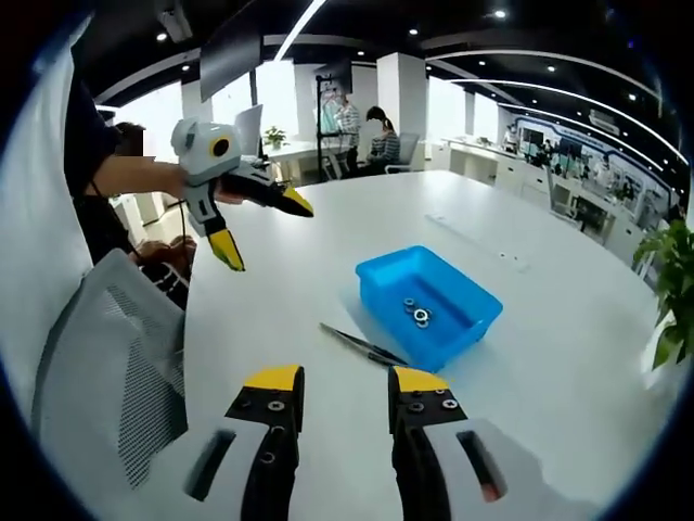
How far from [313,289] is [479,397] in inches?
10.76

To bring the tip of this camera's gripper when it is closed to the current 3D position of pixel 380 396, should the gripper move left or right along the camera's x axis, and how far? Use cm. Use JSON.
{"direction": "right", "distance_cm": 2.8}

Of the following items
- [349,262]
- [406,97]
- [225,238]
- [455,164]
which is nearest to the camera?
[225,238]

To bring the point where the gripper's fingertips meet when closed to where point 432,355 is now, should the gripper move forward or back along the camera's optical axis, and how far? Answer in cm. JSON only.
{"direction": "forward", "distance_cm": 7.2}

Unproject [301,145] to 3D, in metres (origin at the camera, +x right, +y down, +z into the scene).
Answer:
(-0.598, -1.536, 2.630)

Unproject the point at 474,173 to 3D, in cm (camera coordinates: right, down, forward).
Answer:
(189.4, -138.7, 287.7)

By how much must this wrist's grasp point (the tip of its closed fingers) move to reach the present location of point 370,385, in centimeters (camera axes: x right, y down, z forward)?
(1.9, 6.4, 9.0)

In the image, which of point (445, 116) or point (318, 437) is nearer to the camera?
point (318, 437)

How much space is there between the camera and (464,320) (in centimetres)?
27.6

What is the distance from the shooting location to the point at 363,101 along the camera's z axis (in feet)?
12.401

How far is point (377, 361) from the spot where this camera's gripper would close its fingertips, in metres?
0.126

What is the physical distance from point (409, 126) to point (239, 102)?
3.184m

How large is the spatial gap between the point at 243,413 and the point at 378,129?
2.515 meters

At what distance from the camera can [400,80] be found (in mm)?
3081

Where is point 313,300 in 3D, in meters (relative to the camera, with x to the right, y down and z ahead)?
(-0.050, 0.050, 0.327)

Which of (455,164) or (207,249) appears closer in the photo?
(207,249)

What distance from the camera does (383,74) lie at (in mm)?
3262

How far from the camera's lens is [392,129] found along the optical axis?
2.011 metres

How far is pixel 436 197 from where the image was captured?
709mm

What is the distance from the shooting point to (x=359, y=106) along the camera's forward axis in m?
3.811

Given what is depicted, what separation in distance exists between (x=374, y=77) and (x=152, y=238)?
196.61 inches

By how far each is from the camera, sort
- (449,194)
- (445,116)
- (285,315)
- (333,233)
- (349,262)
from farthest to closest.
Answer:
(445,116) > (449,194) > (333,233) > (349,262) > (285,315)

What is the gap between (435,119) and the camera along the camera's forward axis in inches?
166.17

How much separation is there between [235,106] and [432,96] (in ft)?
13.535

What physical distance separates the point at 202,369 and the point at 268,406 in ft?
0.742

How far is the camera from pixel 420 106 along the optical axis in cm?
351.4

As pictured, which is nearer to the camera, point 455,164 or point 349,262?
point 349,262
